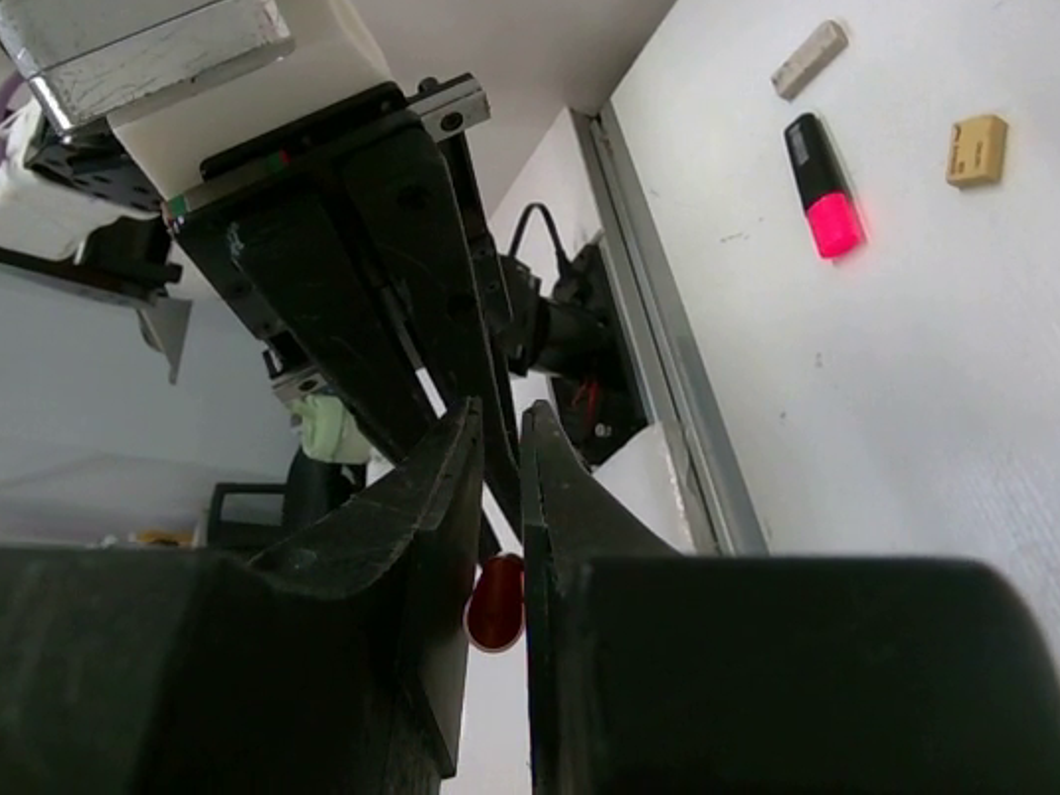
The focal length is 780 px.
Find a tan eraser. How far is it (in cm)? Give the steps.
Position in the image: (975, 149)
Endpoints: (973, 186), (980, 115)
Span in pixels = sqrt((980 - 973)^2 + (186 - 115)^2) = 71 px
Physical span ≈ 3.7 cm
Depth = focal length * physical span / span in pixels = 780 * 3.7 / 71 = 40.6 cm
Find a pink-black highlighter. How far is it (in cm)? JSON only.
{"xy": [817, 188], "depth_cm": 46.8}
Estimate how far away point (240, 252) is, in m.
0.17
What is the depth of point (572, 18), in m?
0.75
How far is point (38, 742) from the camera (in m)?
0.03
